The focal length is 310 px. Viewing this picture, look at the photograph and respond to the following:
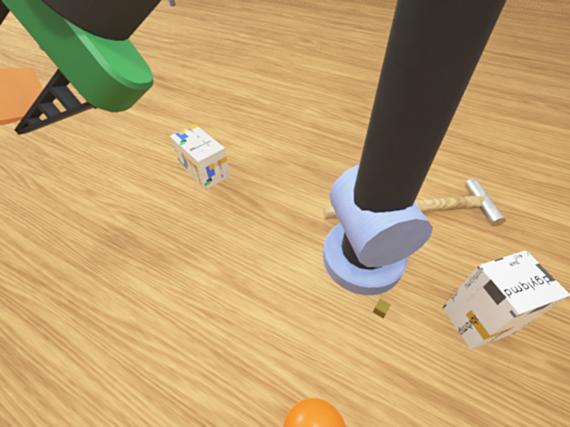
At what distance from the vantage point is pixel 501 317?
0.391 m

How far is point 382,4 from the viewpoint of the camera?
150.0 cm

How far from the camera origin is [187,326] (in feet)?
1.606

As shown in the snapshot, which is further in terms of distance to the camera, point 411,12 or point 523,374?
point 523,374

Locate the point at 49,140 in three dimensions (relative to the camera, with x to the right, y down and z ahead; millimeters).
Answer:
(-612, -191, 814)

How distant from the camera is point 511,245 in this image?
1.910 feet

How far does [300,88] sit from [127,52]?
841 mm

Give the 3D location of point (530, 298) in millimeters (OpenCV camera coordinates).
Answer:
(294, 102, 376)

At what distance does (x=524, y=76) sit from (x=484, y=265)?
3.101ft

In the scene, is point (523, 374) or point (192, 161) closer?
point (523, 374)

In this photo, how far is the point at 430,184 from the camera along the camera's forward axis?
69.1 cm

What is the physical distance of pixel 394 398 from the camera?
1.385 ft

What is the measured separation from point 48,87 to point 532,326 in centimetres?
65.7

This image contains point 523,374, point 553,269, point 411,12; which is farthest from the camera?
point 553,269

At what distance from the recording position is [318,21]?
53.31 inches

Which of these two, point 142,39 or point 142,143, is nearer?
point 142,143

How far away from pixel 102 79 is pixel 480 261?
0.615 metres

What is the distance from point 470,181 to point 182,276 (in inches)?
23.97

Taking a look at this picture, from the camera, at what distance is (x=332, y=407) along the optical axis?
370 mm

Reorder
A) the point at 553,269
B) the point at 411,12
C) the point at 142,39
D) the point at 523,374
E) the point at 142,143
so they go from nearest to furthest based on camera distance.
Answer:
the point at 411,12, the point at 523,374, the point at 553,269, the point at 142,143, the point at 142,39

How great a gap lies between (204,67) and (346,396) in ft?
3.482

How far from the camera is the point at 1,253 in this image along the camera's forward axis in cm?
58.4

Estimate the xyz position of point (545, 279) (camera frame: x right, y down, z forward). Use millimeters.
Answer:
(326, 83, 392)
